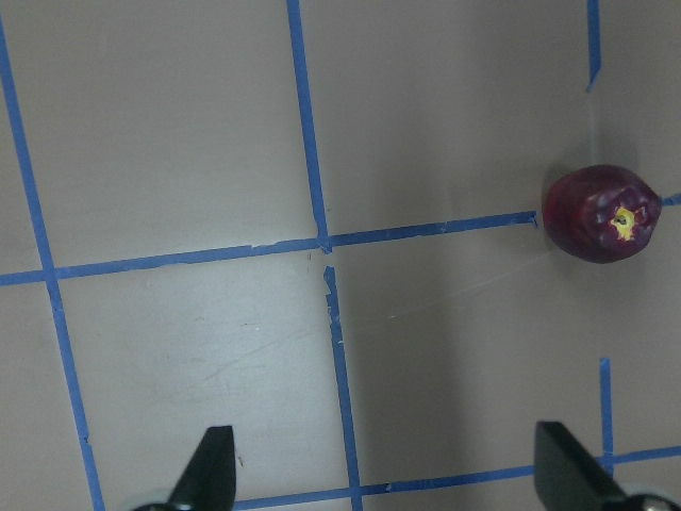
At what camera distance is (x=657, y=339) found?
17.63 inches

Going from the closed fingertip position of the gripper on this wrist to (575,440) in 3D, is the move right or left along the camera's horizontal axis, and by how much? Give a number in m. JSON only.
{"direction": "right", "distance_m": 0.049}

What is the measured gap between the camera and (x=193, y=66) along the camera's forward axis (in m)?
0.40

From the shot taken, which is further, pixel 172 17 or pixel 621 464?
pixel 621 464

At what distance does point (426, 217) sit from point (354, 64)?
14.0cm

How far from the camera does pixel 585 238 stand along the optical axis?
0.36 metres

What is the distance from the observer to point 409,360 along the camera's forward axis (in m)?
0.45

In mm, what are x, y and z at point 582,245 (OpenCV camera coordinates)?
(179, -9, 369)

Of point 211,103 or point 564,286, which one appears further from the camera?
point 564,286

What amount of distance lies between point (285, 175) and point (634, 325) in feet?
1.11

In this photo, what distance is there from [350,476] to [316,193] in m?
0.27

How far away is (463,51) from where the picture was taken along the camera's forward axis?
0.41m

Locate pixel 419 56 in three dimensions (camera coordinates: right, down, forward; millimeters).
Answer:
(63, -165, 405)

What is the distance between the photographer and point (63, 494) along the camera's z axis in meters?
0.46

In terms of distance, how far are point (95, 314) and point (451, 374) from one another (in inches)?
12.67

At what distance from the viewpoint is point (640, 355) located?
0.45 metres

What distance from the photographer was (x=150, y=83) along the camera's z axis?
0.40m

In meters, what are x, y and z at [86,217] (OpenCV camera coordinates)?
(-0.218, -0.034, 0.420)

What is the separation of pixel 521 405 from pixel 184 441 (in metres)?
0.31

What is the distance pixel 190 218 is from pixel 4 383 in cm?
22.8

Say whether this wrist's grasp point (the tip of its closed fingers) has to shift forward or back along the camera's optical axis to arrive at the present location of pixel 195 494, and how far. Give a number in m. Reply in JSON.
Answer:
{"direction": "back", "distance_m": 0.049}

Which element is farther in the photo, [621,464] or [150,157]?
[621,464]

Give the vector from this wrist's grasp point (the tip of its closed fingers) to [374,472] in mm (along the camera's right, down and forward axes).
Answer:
(16, 144, 303)

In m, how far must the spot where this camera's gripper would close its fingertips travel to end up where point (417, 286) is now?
0.28

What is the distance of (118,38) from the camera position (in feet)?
1.30
